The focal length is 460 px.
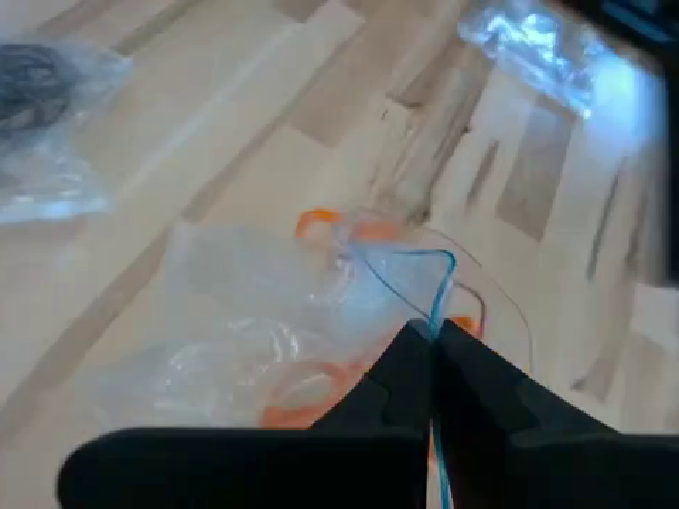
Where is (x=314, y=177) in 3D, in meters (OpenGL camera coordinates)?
(-0.017, 0.055, -0.330)

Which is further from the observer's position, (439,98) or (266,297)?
(439,98)

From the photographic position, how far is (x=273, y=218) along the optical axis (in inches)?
12.09

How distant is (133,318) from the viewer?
0.258 m

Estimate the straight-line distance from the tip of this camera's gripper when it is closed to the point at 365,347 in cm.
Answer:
17.6

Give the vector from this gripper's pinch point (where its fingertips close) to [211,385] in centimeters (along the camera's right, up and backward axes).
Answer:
(-8.7, -5.0, -14.3)

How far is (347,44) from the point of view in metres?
0.404

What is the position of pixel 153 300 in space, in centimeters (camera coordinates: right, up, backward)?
(-10.4, -2.6, -26.5)

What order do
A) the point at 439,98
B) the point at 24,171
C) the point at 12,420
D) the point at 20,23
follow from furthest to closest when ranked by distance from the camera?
1. the point at 439,98
2. the point at 20,23
3. the point at 24,171
4. the point at 12,420

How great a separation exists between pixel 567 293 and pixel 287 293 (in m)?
0.212

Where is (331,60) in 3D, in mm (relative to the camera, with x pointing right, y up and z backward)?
(-6, 165, -390)

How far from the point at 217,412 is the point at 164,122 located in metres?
0.197

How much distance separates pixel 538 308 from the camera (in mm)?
323

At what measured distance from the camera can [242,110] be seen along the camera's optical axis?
13.49 inches

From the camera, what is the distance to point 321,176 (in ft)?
1.090

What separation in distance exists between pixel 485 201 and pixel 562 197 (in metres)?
0.080

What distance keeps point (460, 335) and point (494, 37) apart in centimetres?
46.8

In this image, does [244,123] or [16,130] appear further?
[244,123]

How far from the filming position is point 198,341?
260 millimetres

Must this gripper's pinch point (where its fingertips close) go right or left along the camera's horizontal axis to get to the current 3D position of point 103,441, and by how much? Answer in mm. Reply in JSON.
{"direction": "left", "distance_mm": 36}

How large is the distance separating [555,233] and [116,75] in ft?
1.135

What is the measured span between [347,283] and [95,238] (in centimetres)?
15.0

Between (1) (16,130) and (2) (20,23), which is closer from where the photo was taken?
(1) (16,130)

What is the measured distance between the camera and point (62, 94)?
303 millimetres

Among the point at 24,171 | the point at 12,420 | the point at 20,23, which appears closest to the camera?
the point at 12,420

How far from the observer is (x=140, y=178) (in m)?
0.298

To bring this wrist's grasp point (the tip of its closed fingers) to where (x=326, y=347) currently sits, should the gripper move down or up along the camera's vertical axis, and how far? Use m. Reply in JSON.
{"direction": "down", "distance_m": 0.035}
